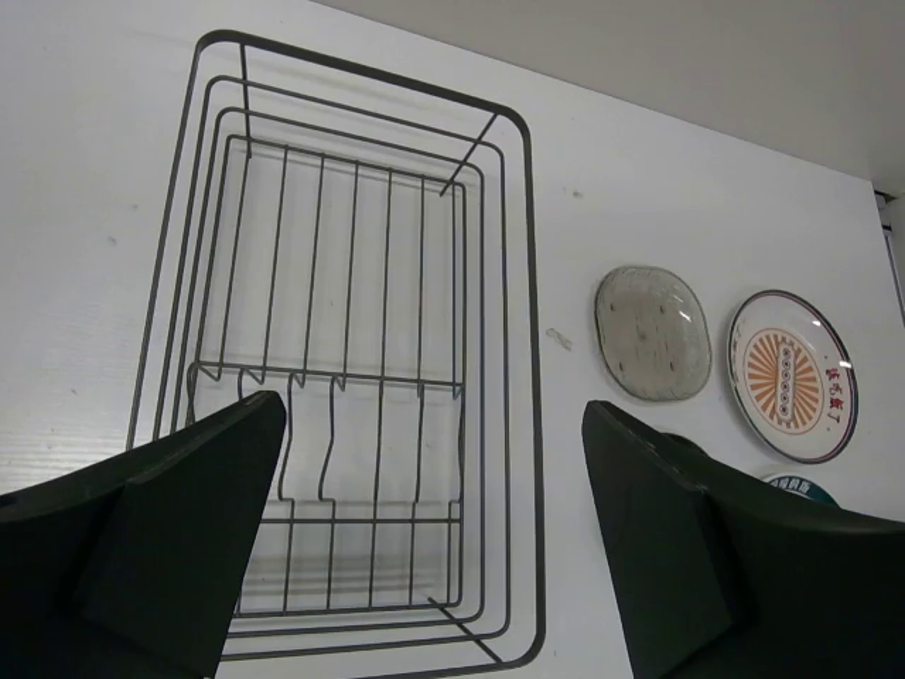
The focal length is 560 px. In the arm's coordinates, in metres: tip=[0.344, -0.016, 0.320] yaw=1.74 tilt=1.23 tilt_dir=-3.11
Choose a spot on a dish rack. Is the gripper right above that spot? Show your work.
Dish rack: pixel (344, 268)
Spot straight below the gripper: (296, 482)
Gap right in the picture ≈ 0.022 m
Gap up in the picture ≈ 0.181 m
Picture right, in the arm's axes = (cos(yaw), sin(yaw)) = (cos(1.74), sin(1.74)) = (-0.168, 0.986)
Picture up, in the arm's axes = (-sin(yaw), cos(yaw)) = (-0.986, -0.168)
Move = gap right × picture right + gap up × picture up = 0.022 × (-0.168, 0.986) + 0.181 × (-0.986, -0.168) = (-0.182, -0.009) m
Target = tip + move = (0.344, -0.016) + (-0.182, -0.009) = (0.162, -0.025) m
Distance to move = √((-0.182)² + (-0.009)²) = 0.182 m
Lined up (within 0.02 m)? 0.182 ≥ 0.02, so no
